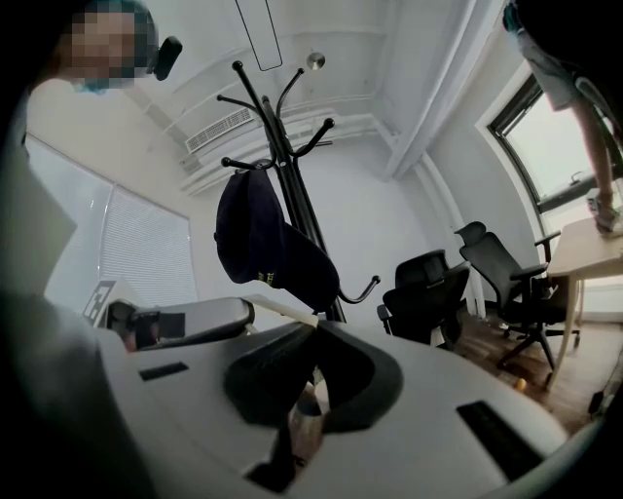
### Would the spot at (x=195, y=269) be farther from the viewpoint than the rack near (x=287, y=172)?
yep

### So how far away from us is the spot at (x=217, y=336) in this picture, in meters? A rough figure will do.
0.1

### Range to the spot at (x=416, y=221), in meters? A rough figure will do.
1.6

### Next, the distance between the rack near (x=287, y=172) and the black cap near (x=268, y=248). In meters, please. A rough figure will do.
0.2

### Which one's further back, the black cap near (x=268, y=248) or the spot at (x=431, y=167)?
spot at (x=431, y=167)

